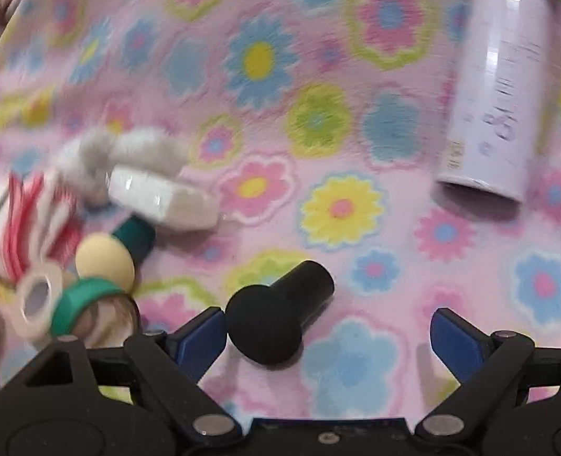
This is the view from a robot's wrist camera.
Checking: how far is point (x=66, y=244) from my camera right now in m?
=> 0.246 metres
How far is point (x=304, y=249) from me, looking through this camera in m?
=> 0.234 metres
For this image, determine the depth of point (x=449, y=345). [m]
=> 0.113 metres
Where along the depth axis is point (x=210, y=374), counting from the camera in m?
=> 0.179 metres
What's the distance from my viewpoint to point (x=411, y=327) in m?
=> 0.186 metres
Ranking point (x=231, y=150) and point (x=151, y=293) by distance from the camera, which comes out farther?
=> Point (x=231, y=150)
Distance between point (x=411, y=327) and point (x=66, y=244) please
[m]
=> 0.227 metres
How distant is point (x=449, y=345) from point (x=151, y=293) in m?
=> 0.167 metres
